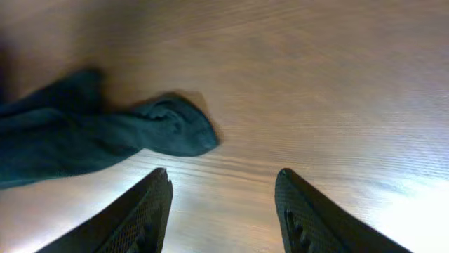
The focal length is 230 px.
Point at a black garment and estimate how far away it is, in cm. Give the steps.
Position in the image: (64, 140)
Endpoints: (93, 69), (109, 166)
Span in pixels = √((109 - 93)² + (166 - 69)²) = 98 px
Physical span ≈ 16.0 cm
Depth = focal length · physical span / span in pixels = 230 · 16.0 / 98 = 37.6 cm
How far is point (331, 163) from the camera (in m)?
0.241
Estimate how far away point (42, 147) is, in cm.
34.5
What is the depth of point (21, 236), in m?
0.664
